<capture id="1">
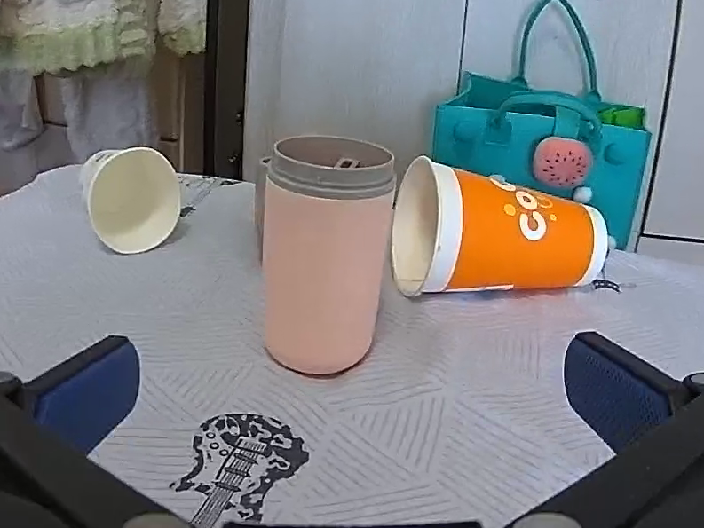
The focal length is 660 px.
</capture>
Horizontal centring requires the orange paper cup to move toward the left.
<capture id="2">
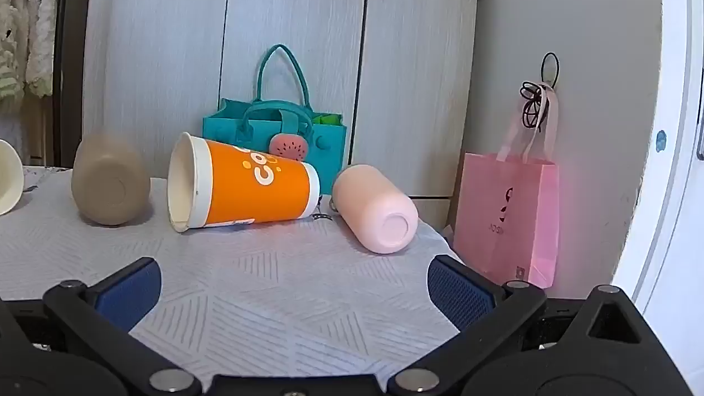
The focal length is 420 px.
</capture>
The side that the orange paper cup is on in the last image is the left.
